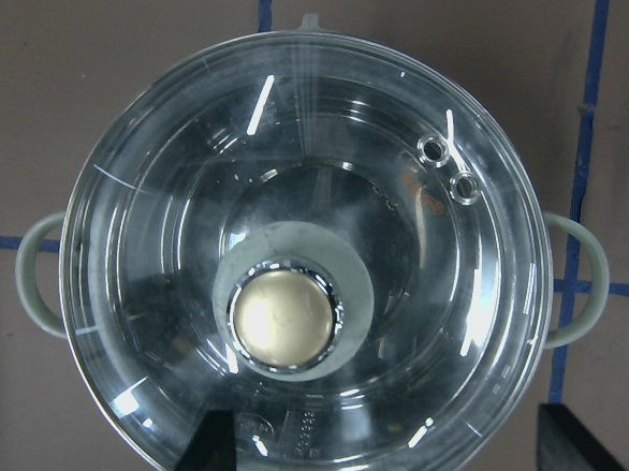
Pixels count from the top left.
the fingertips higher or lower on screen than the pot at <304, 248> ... lower
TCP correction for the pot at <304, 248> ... left 1.1 inches, up 1.9 inches
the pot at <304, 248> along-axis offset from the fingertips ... 1.6 inches
